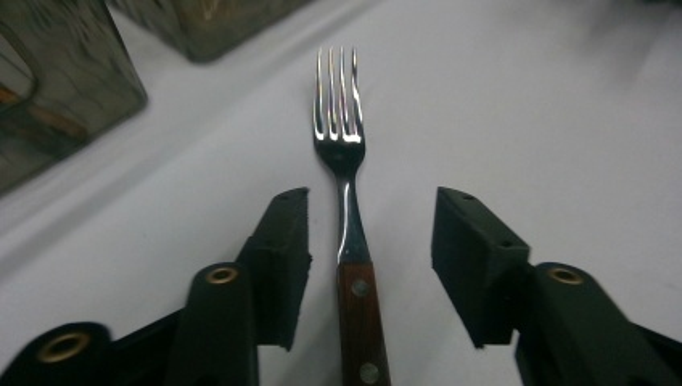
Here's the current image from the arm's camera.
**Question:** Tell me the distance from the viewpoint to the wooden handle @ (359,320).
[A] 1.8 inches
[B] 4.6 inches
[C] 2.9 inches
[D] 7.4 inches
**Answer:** [B] 4.6 inches

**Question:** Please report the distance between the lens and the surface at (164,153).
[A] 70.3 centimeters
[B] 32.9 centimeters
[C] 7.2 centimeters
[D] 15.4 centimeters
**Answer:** [D] 15.4 centimeters

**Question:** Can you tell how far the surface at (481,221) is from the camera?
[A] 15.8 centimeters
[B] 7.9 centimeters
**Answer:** [B] 7.9 centimeters

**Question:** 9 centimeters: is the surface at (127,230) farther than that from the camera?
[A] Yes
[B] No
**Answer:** [A] Yes

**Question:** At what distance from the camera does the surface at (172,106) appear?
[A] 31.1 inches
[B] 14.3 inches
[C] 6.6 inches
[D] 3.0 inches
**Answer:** [C] 6.6 inches

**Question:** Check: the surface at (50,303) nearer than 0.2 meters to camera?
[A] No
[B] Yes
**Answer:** [B] Yes

